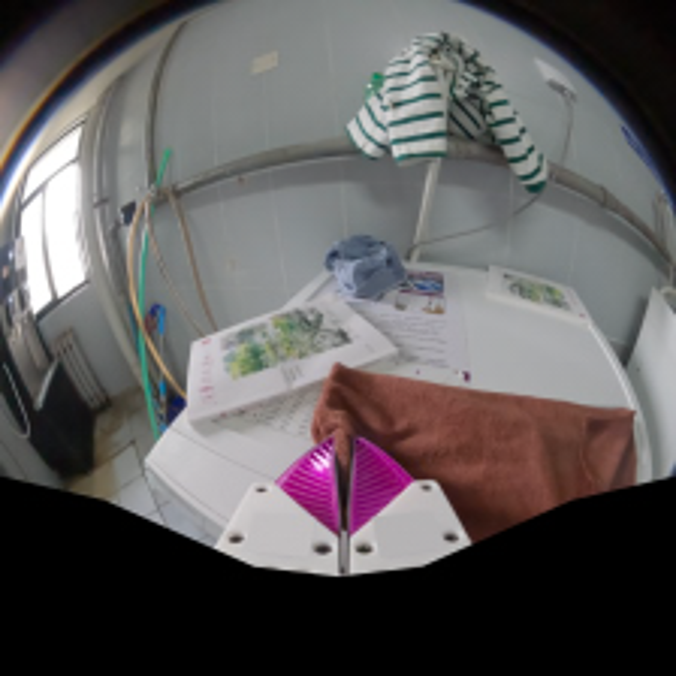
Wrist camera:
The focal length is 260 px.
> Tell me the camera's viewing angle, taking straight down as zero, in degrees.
56
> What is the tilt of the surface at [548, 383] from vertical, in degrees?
90
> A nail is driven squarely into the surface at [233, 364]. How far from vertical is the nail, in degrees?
2
